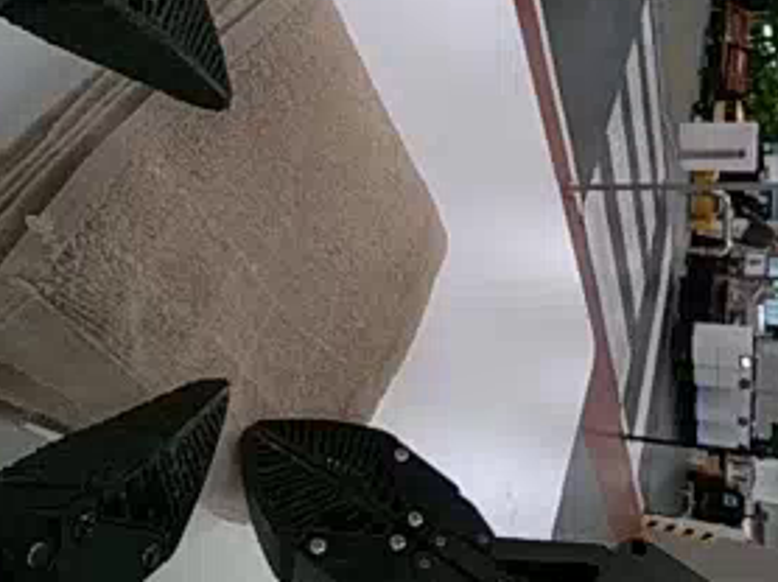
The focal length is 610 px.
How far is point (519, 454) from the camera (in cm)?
61.4
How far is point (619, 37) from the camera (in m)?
4.791
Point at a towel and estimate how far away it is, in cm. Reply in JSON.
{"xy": [197, 244], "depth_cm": 20.7}
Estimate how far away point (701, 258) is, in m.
7.653
